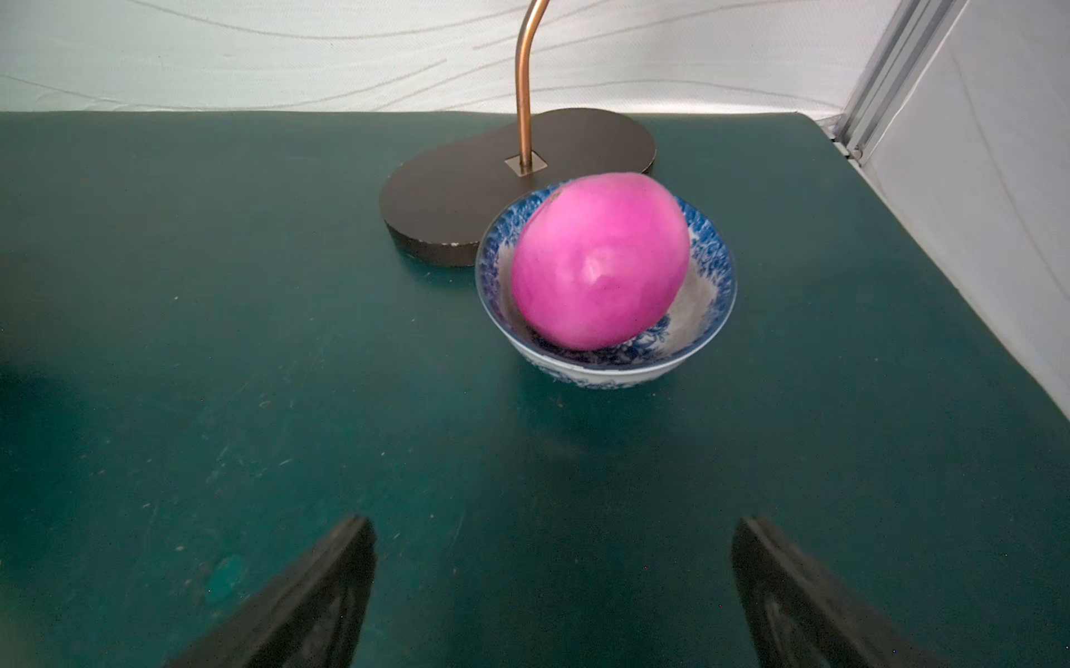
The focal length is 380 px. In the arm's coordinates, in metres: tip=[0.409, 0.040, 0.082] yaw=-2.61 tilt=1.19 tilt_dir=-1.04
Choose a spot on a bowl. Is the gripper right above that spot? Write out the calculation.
Bowl: at (602, 373)
Where the gripper would land: (544, 591)
Error right in the picture ≈ 0.023 m
Error up in the picture ≈ 0.063 m
Picture right, in the arm's axes = (cos(yaw), sin(yaw)) = (cos(-2.61), sin(-2.61)) = (-0.862, -0.507)
Picture up, in the arm's axes = (-sin(yaw), cos(yaw)) = (0.507, -0.862)
Move = error right × picture right + error up × picture up = 0.023 × (-0.862, -0.507) + 0.063 × (0.507, -0.862) = (0.012, -0.066) m
Goal = tip + move = (0.409, 0.040) + (0.012, -0.066) = (0.421, -0.026) m
Distance to move = √(0.012² + (-0.066)²) = 0.067 m
Lined up (within 0.02 m)? 0.067 ≥ 0.02, so no
